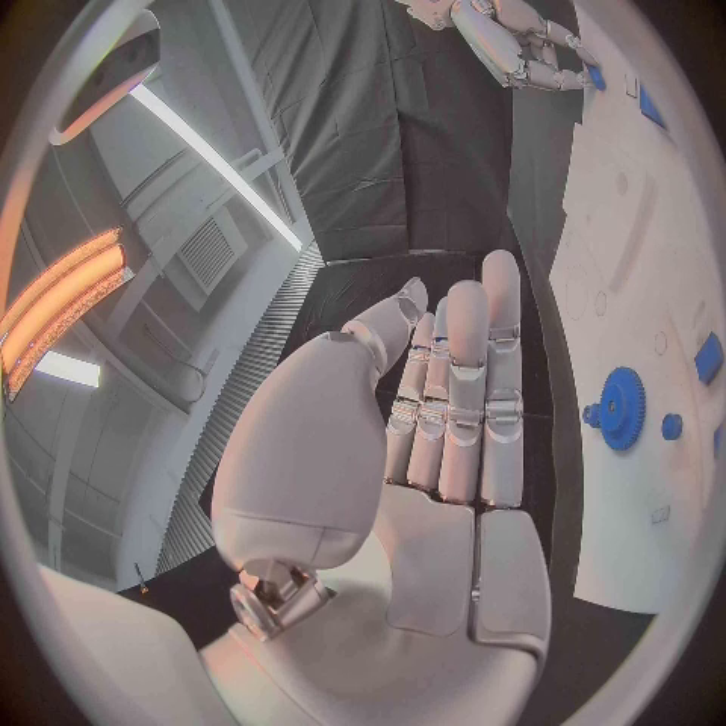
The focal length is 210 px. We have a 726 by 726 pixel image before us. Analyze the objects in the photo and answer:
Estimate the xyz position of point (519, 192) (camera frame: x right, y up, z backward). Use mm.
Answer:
(421, 378, -397)

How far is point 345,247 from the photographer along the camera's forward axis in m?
1.450

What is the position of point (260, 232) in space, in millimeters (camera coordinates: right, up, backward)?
(-1108, 1114, -1827)

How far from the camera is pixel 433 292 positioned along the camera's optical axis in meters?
1.145

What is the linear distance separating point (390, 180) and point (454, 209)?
41.8cm

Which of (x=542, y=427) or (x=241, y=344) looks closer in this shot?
(x=542, y=427)

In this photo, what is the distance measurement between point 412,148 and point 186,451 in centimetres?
224.0

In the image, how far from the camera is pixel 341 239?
1.407 m

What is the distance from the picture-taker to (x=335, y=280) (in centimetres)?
148.0

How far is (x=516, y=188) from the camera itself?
41.6 cm

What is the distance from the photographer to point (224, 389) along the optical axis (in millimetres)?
1413

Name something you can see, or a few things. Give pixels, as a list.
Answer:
- board [620,257]

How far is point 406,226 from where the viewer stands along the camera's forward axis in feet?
4.041

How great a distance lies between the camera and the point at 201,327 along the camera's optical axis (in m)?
1.468

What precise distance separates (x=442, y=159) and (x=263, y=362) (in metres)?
1.563

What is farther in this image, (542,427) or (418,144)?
(418,144)

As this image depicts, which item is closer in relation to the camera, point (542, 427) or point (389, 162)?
point (542, 427)

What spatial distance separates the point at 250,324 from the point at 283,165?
1.641m
